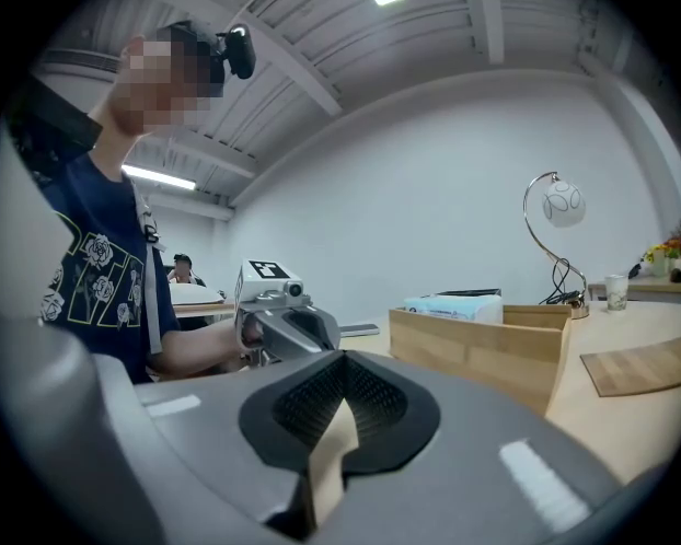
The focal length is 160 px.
The 3D distance between the spot at pixel (485, 276) and the spot at pixel (482, 192) comes to 0.489 meters.
Of the spot at pixel (257, 289) and the spot at pixel (392, 261), the one nearer the lens is the spot at pixel (257, 289).
Between the spot at pixel (287, 280) and the spot at pixel (441, 278), the greater distance from the camera belongs to the spot at pixel (441, 278).
The distance between the camera and the spot at pixel (482, 192) comes out to 0.720 meters.
The distance between the lens and the spot at pixel (485, 276) is 0.735 meters.
The estimated depth of the spot at pixel (456, 251) from the camera is 0.836 meters.
The Euclidean distance from the spot at pixel (456, 251) to the spot at pixel (441, 278) measures 0.181 meters.
